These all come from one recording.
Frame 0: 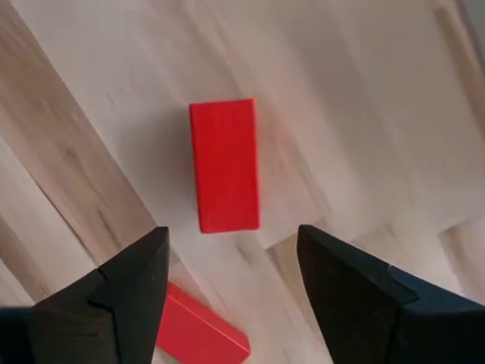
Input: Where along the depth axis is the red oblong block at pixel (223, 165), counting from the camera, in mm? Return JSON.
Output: {"answer_mm": 146}
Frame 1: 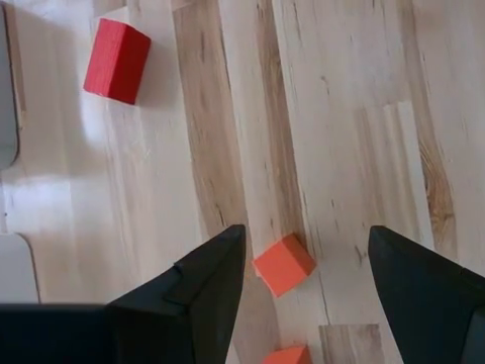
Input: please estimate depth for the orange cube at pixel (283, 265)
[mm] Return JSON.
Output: {"answer_mm": 218}
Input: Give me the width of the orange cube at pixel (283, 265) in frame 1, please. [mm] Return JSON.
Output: {"answer_mm": 35}
